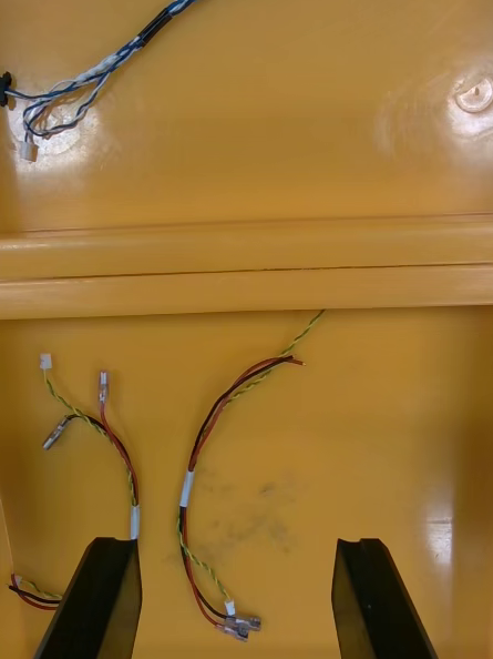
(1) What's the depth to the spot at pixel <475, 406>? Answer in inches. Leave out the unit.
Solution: 9.5
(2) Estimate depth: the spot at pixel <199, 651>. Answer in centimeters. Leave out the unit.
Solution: 27.7
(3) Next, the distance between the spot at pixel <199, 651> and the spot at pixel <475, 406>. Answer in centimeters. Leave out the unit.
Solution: 23.2
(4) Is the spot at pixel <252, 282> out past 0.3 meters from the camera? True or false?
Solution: false
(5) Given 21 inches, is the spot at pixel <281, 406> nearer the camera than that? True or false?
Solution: true
